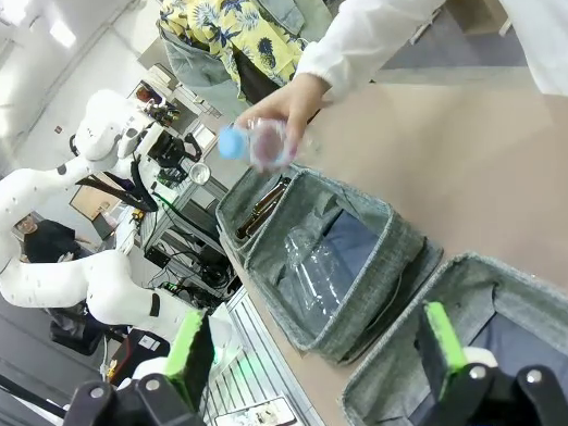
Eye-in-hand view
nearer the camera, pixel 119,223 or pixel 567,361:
pixel 567,361
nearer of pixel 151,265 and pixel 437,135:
pixel 437,135
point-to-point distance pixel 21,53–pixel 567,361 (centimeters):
423.4
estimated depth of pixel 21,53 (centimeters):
296.1
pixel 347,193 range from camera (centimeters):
57.7
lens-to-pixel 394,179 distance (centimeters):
68.5
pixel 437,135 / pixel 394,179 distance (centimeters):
11.5
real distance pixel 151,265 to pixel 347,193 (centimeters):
215.0
